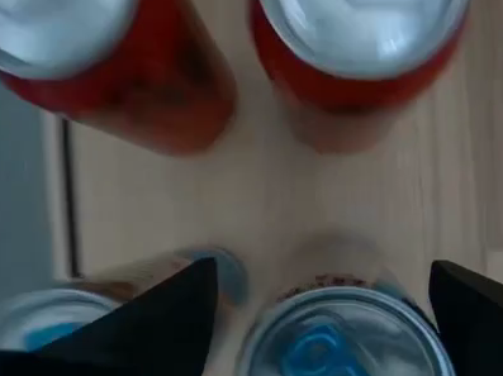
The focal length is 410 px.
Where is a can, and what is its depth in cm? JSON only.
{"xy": [355, 37], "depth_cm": 10.1}
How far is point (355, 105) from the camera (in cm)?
11.6
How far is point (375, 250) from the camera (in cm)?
22.4
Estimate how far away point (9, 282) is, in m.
0.27
